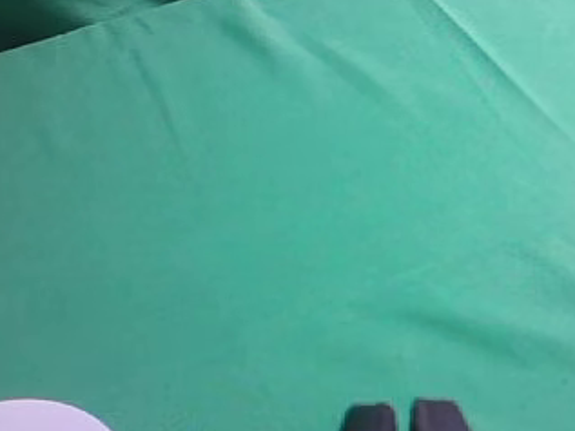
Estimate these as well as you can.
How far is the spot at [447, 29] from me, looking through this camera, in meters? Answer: 0.651
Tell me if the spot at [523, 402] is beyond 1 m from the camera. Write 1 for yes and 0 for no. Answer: 0
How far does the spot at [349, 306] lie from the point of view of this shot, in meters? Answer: 0.471
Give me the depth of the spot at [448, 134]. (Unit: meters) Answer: 0.562
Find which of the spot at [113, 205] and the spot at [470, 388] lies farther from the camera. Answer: spot at [113, 205]
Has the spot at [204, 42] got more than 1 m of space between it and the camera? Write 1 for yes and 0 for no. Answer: 0
